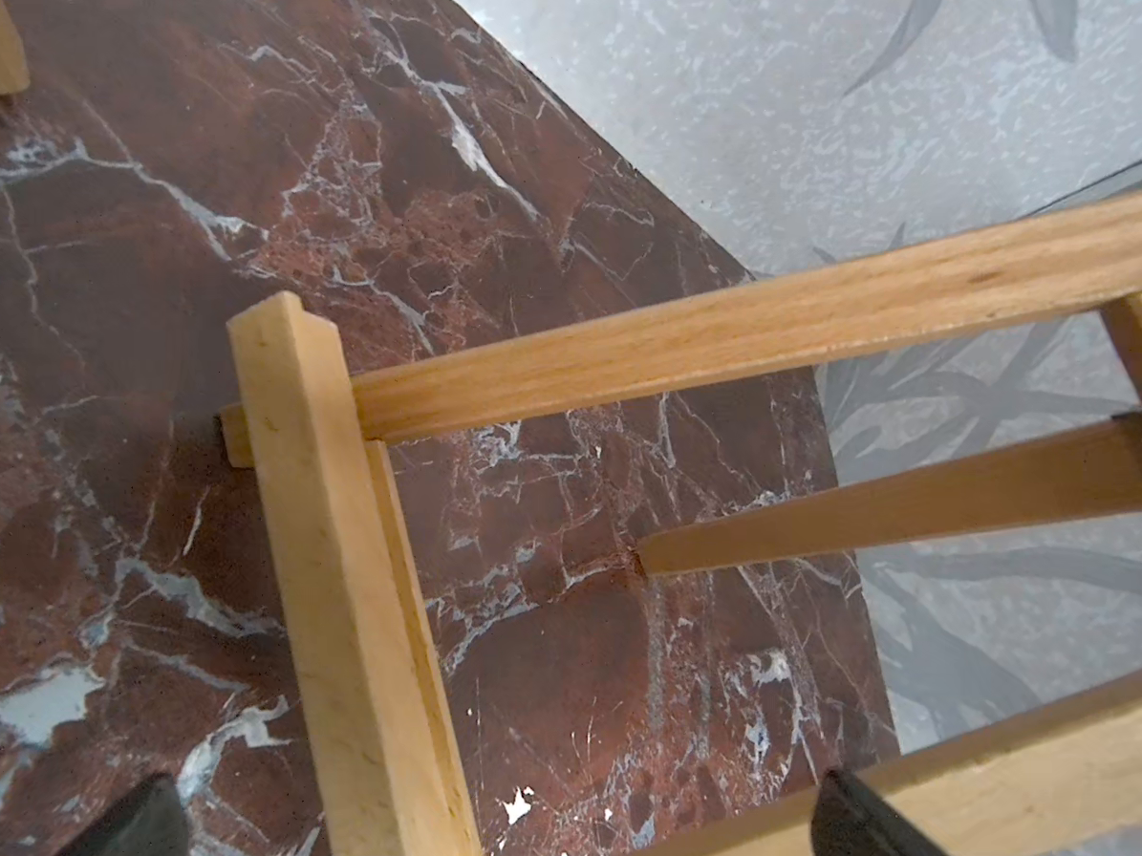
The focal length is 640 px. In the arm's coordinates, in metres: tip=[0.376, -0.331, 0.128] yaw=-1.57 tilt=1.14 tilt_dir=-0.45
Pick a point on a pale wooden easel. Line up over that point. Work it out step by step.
Pale wooden easel: pixel (360, 666)
Spot straight below the gripper: (197, 804)
Error right in the image ≈ 0.011 m
Error up in the image ≈ 0.027 m
Image right, in the arm's axes = (cos(yaw), sin(yaw)) = (cos(-1.57), sin(-1.57)) = (0.001, -1.000)
Image up, in the arm's axes = (-sin(yaw), cos(yaw)) = (1.000, 0.001)
Move = error right × image right + error up × image up = 0.011 × (0.001, -1.000) + 0.027 × (1.000, 0.001) = (0.027, -0.011) m
Goal = tip + move = (0.376, -0.331) + (0.027, -0.011) = (0.403, -0.342) m
Length of the move = √(0.027² + (-0.011)²) = 0.029 m
Lined up to begin with (within 0.02 m)? 0.029 ≥ 0.02, so no
